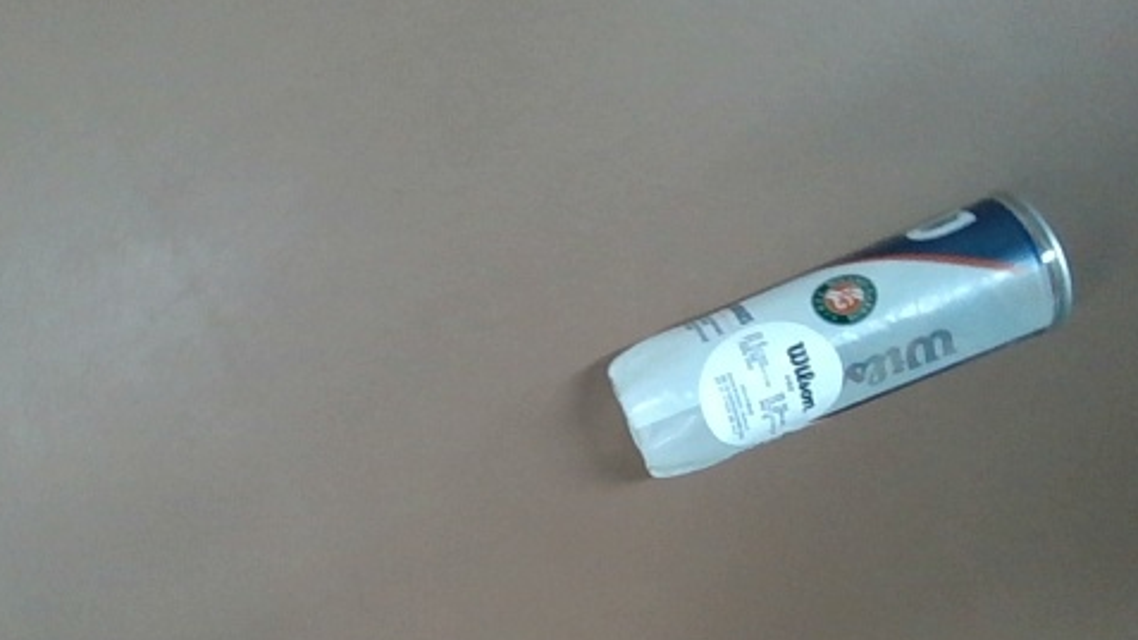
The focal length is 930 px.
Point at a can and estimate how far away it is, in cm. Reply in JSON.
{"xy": [974, 282], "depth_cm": 43.4}
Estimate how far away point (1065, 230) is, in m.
0.494
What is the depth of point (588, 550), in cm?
55.8
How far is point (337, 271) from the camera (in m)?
0.524
